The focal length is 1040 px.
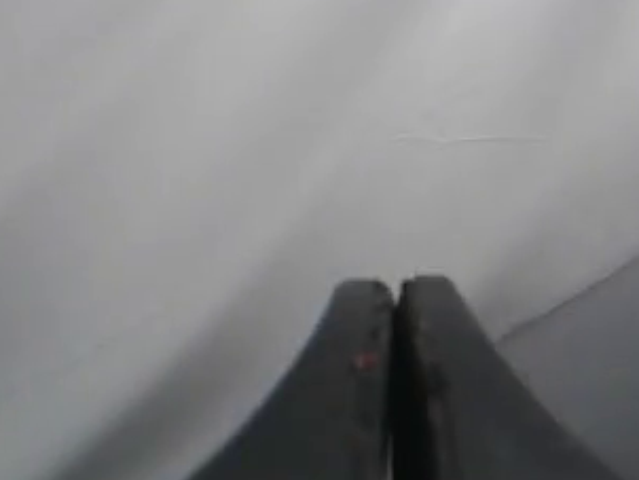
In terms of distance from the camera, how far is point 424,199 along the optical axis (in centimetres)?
92.2

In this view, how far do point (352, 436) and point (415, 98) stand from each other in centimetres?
80.9

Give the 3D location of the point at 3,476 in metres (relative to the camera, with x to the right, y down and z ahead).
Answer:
(-0.274, 0.203, 0.970)

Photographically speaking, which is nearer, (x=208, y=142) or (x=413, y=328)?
(x=413, y=328)

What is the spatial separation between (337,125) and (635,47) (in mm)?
273

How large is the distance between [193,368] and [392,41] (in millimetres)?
342

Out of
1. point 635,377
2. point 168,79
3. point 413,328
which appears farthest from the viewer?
point 635,377

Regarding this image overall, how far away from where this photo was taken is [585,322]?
1008 millimetres

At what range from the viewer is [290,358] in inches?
37.95

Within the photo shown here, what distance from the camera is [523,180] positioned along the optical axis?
0.929 meters

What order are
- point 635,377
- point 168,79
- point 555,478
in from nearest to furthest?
point 555,478
point 168,79
point 635,377

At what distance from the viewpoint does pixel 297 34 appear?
2.747 ft

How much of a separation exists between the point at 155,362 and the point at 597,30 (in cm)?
48.3

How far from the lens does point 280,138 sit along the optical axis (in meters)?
0.875

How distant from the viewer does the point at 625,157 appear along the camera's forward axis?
93.6 centimetres

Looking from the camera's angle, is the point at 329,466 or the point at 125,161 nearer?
the point at 329,466

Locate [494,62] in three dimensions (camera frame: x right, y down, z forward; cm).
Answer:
(14.9, -15.1, 87.4)

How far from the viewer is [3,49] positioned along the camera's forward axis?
0.808 m

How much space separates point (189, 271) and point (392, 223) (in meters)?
0.181

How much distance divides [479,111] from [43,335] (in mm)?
417

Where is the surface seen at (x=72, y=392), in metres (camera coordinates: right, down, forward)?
(-0.212, 0.129, 0.945)

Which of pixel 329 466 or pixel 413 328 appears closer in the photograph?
pixel 329 466

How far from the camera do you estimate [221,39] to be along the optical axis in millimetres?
830
